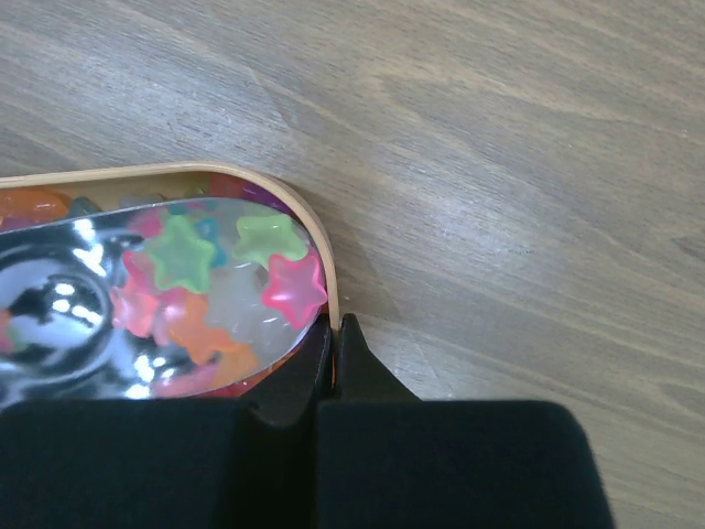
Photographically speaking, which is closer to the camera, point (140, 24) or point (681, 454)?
point (140, 24)

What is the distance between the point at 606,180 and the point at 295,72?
126 mm

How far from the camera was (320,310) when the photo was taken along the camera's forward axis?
14.1cm

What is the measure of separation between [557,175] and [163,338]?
0.512 feet

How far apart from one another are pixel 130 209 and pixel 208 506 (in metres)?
0.13

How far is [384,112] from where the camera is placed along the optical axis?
159 millimetres

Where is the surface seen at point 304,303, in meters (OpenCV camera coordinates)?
(-0.017, 0.012, 0.142)

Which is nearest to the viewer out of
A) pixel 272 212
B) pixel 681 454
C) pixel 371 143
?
pixel 272 212

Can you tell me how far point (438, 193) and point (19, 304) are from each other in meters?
0.15

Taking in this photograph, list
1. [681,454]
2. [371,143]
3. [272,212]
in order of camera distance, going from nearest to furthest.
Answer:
[272,212] → [371,143] → [681,454]

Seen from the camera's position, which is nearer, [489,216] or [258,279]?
[258,279]

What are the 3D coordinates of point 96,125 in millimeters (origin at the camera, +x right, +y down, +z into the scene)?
(-95, -52, 156)

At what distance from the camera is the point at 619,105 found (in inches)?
6.38

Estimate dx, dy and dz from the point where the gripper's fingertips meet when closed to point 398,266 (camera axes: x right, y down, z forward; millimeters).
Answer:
(23, -20, 22)

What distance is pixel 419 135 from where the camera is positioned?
0.530 feet

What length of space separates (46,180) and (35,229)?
23 millimetres

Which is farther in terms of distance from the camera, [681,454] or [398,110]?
[681,454]

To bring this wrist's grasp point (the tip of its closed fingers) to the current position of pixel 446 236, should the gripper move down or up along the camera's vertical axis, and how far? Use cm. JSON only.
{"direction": "up", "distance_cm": 3.2}

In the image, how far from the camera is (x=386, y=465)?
0.03 m

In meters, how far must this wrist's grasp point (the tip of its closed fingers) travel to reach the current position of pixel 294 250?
0.03

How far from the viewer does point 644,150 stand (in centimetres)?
16.6

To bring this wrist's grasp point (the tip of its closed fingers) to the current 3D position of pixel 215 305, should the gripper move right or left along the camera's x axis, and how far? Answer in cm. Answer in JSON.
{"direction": "left", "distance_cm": 4.1}

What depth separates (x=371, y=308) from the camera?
0.570ft

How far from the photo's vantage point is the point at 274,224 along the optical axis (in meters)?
0.14

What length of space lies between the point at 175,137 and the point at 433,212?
3.95 inches

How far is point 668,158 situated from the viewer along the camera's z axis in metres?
0.17

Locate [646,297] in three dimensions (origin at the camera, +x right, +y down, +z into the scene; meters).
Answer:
(0.120, 0.012, 0.177)
